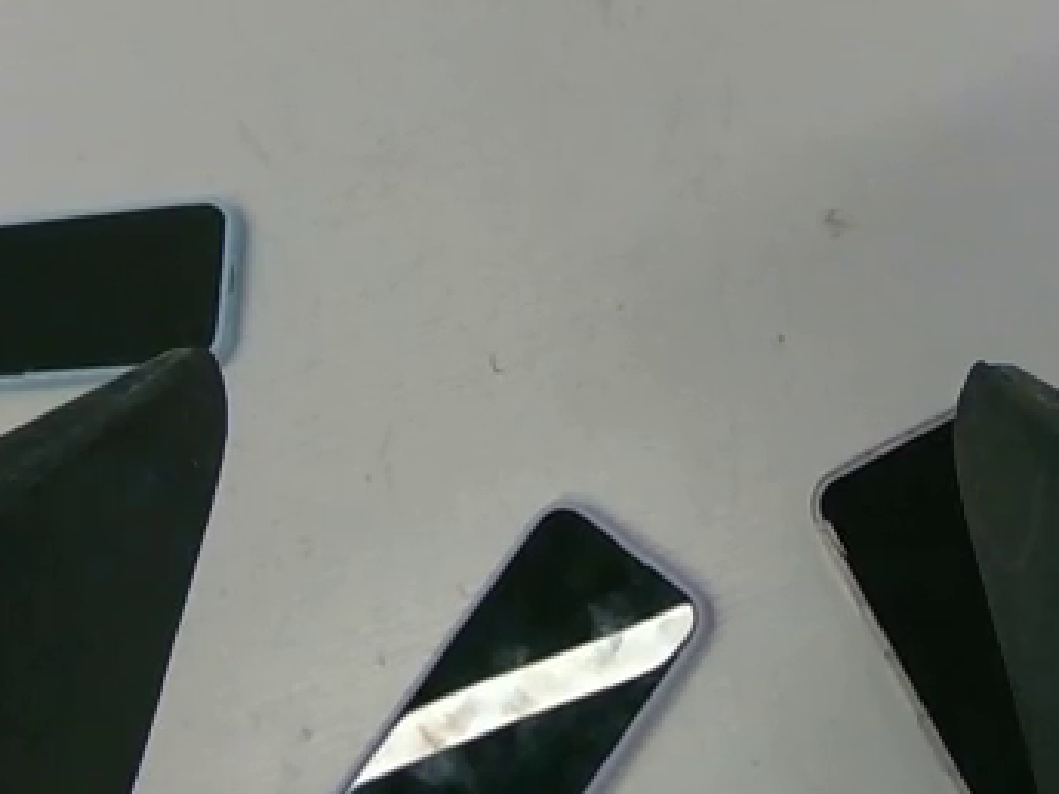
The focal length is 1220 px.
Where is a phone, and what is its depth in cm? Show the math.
Pixel: (512, 727)
Endpoints: (424, 675), (590, 793)
Size in pixels = sqrt((590 - 424)^2 + (793 - 675)^2) = 204 px
Physical size ≈ 7.1 cm
Distance = focal length * physical size / size in pixels = 1220 * 7.1 / 204 = 42.5 cm
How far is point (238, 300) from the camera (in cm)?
50.8
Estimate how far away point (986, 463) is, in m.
0.138
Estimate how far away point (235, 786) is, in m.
0.440
